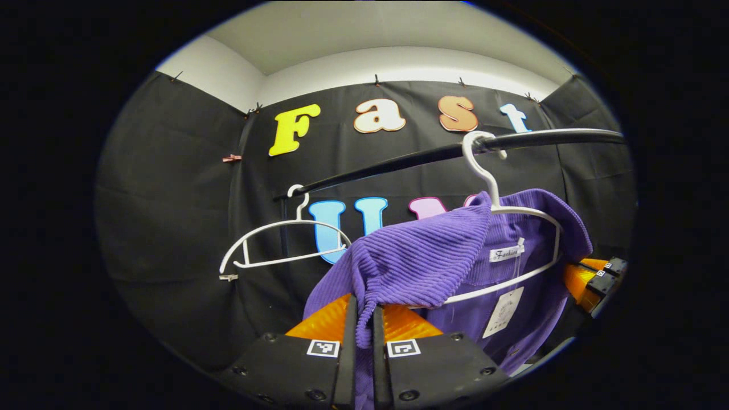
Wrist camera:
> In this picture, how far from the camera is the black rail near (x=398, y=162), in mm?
Its depth is about 222 millimeters.
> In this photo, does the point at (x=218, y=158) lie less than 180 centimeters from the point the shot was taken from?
yes
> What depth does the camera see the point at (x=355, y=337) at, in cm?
Maybe 7.4 centimeters.
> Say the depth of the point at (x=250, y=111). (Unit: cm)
Its depth is about 89.0 centimeters.
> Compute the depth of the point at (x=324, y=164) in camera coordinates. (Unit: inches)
29.3 inches.
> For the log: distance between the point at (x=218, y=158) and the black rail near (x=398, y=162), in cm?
Roughly 99.8 centimeters in a straight line.
